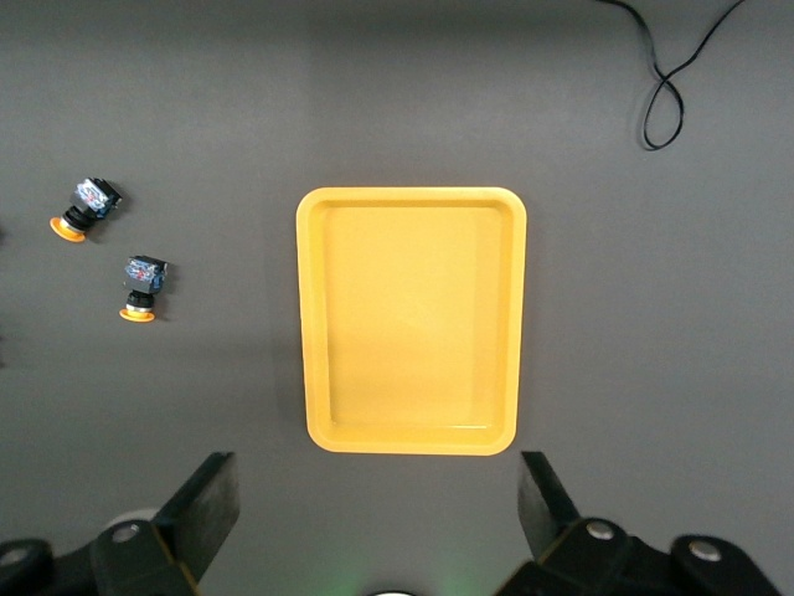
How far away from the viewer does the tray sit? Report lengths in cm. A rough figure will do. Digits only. 59
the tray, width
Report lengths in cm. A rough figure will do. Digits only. 27
